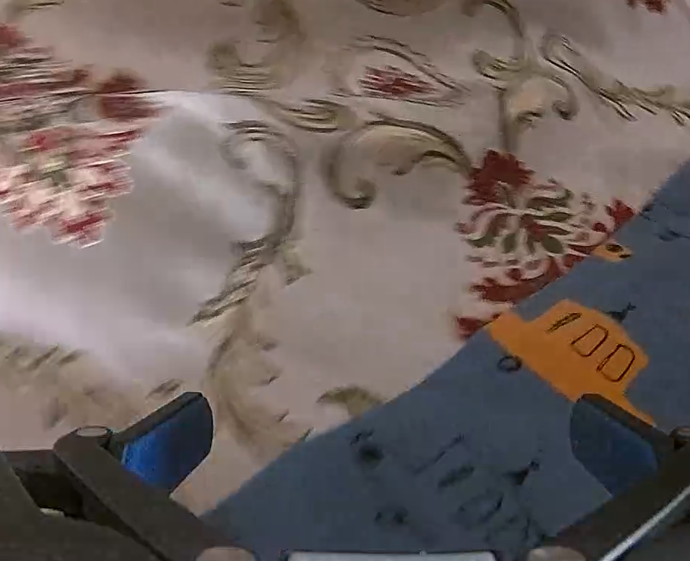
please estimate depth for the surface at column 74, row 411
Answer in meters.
0.186 m
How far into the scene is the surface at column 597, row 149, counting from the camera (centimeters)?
27.7 cm
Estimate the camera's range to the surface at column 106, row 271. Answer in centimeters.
20.6 cm
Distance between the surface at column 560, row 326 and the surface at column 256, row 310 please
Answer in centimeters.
12.5 cm
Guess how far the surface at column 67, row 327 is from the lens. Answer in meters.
0.196 m
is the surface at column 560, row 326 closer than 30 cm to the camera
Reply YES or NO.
YES
